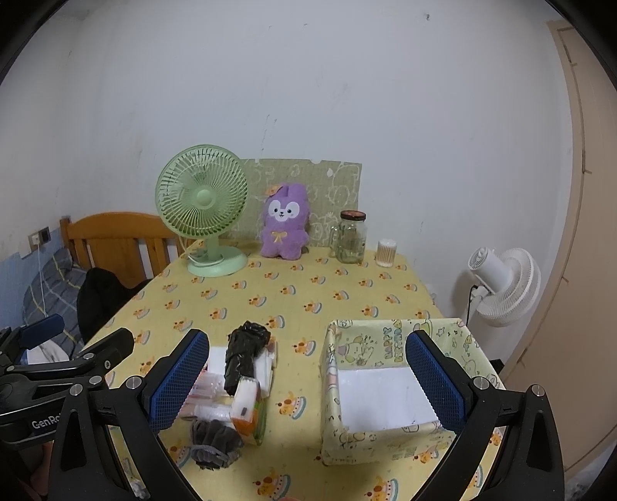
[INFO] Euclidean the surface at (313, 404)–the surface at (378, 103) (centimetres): 76
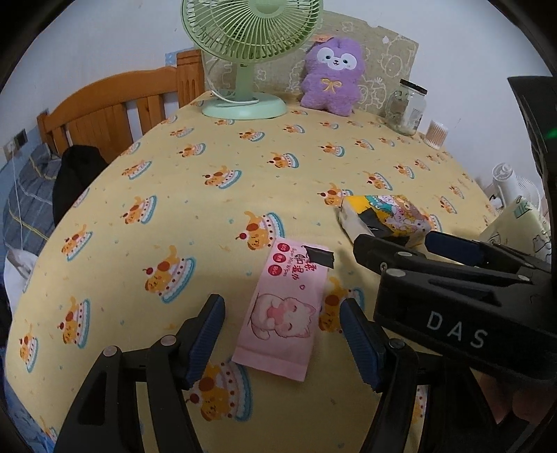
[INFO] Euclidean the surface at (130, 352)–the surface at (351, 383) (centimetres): 11
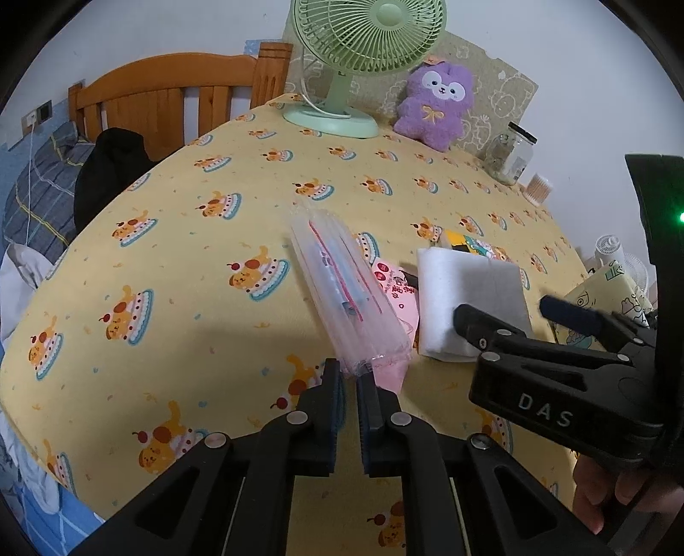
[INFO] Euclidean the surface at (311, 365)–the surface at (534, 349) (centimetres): 11
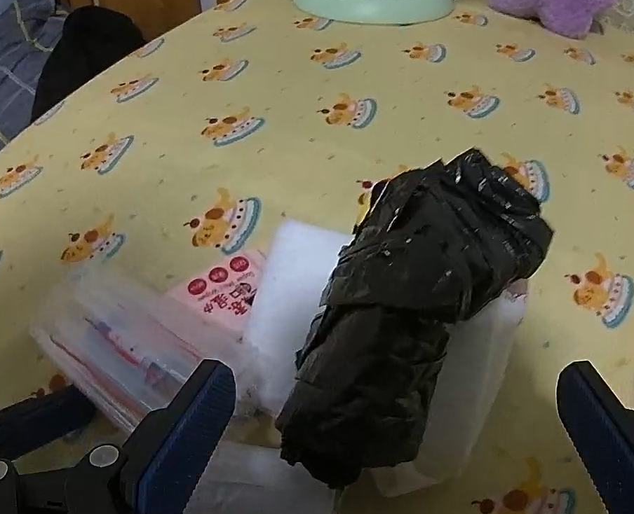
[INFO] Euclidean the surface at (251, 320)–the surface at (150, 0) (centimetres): 92
